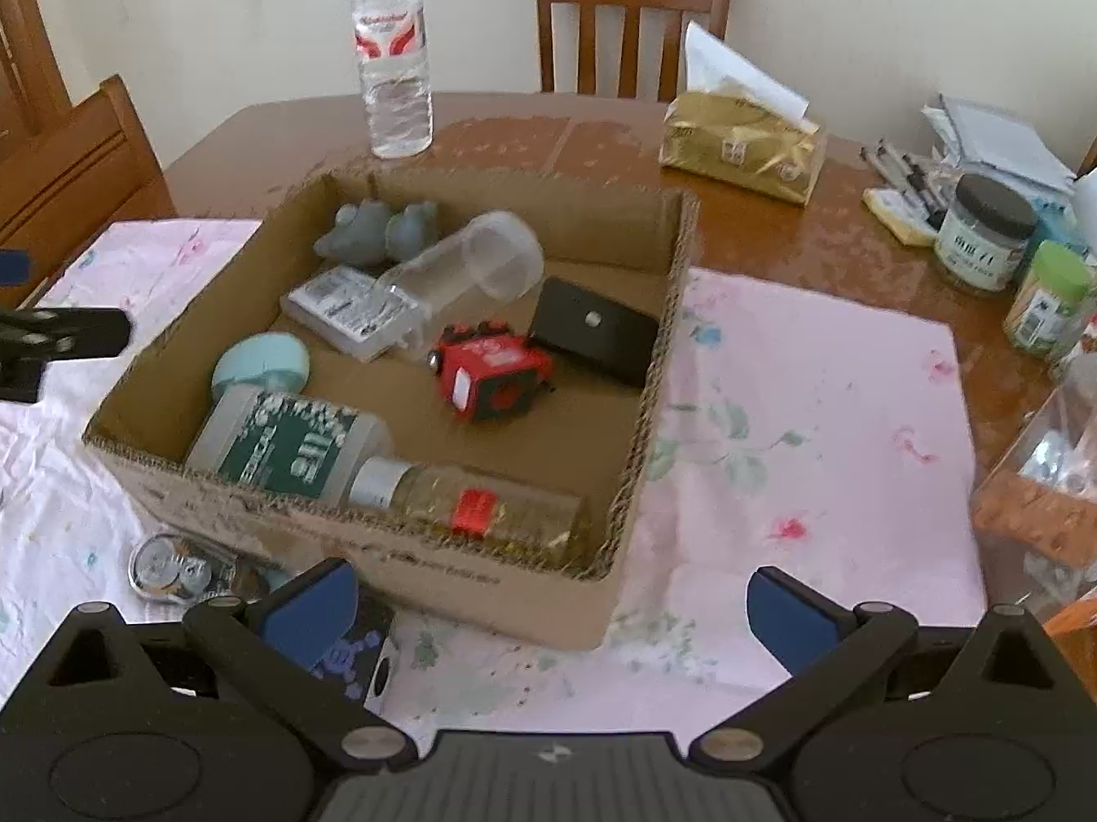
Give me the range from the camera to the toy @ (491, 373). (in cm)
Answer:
26.7 centimeters.
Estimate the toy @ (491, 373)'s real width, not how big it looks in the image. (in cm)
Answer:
5.3 centimeters.
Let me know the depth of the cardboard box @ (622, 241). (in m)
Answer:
0.364 meters.
